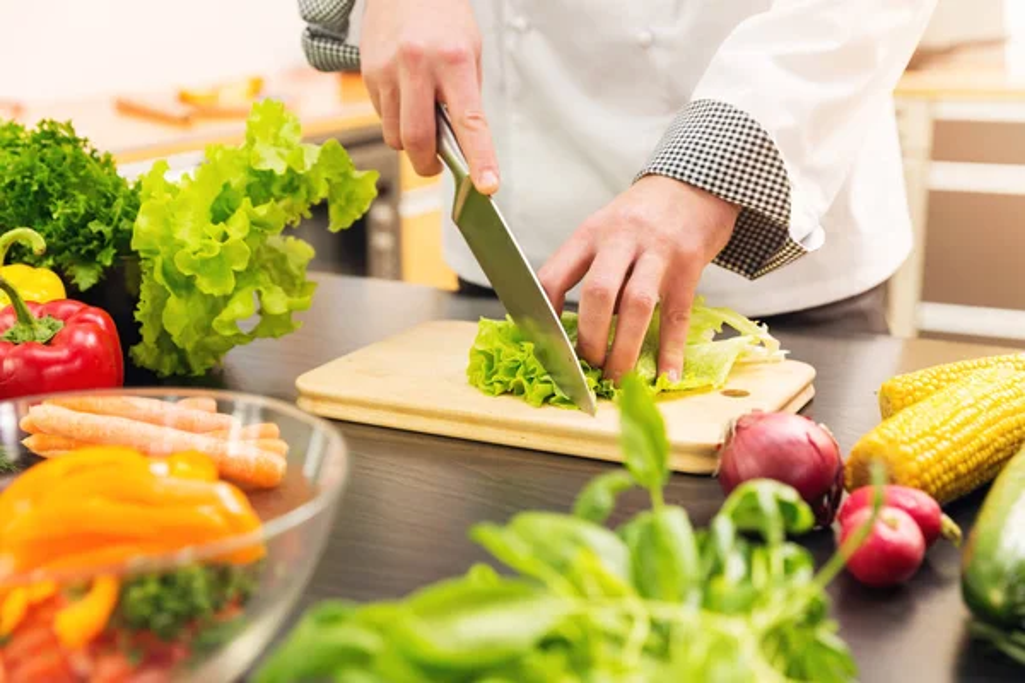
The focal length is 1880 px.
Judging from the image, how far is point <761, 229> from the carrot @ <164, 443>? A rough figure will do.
Between point <761, 229> and the carrot @ <164, 443>, the distance is 0.6 m.
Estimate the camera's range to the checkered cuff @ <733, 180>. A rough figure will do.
The z-distance from the camera to the checkered cuff @ <733, 180> is 1.4 m.
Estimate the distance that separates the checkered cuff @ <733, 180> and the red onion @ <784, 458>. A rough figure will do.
The checkered cuff @ <733, 180> and the red onion @ <784, 458> sit about 0.3 m from each other.
